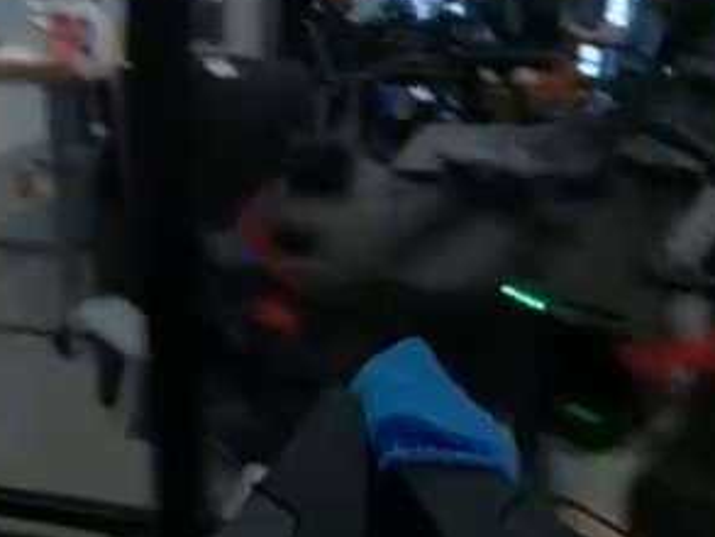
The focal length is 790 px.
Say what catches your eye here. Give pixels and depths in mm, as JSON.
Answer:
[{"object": "strip", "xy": [416, 433], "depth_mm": 90}]

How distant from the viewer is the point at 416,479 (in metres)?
0.078

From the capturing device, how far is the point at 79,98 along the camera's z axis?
259.4 cm

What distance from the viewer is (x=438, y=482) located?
7.7 cm

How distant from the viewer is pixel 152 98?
1.571 ft

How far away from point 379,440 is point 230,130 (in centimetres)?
143.8

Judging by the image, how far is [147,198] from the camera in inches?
19.42

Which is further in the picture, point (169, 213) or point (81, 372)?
point (81, 372)

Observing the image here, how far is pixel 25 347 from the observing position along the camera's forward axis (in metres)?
2.709

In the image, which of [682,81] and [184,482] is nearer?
[682,81]

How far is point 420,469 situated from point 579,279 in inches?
9.85

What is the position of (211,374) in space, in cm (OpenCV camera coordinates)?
(-10.3, 7.4, 54.2)

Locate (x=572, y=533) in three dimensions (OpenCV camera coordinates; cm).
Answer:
(1.8, 2.2, 6.8)

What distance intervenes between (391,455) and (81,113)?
9.125ft

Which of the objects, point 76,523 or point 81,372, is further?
point 81,372

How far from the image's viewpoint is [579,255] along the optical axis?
33.3 cm

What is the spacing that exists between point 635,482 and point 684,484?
0.033 m

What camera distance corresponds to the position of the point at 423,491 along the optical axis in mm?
75
